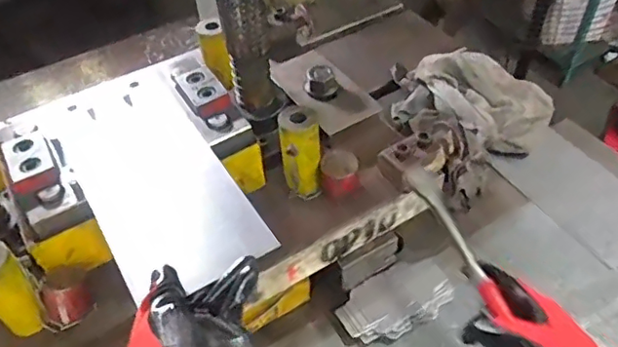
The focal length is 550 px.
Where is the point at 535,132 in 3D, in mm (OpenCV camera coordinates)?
(332, -61, 809)

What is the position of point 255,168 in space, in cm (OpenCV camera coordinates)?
(-5.7, -0.6, 59.2)

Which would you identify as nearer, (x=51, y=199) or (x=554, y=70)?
(x=51, y=199)

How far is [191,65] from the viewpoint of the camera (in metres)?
0.626

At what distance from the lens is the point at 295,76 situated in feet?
2.334

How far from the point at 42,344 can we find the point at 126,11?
5.601 ft

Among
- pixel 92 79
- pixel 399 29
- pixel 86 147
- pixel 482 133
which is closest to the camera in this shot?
pixel 86 147

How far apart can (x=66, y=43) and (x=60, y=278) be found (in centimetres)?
170.8

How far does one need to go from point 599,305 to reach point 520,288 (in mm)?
237

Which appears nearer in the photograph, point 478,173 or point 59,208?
point 59,208

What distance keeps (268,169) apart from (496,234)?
0.326 m

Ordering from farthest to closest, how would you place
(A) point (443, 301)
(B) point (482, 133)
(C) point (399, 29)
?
1. (C) point (399, 29)
2. (B) point (482, 133)
3. (A) point (443, 301)

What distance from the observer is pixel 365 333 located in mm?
605

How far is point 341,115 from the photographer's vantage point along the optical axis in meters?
0.663

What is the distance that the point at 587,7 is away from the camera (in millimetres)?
2488

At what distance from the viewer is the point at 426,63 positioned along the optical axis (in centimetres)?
87.3

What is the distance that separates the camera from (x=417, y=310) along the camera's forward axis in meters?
0.623

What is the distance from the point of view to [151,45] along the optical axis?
1406 millimetres

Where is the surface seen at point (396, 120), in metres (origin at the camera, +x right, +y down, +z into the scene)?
(0.133, -0.081, 0.843)

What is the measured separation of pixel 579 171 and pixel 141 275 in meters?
0.605

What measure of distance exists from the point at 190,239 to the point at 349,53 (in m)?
0.626

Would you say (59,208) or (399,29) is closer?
(59,208)

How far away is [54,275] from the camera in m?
0.495
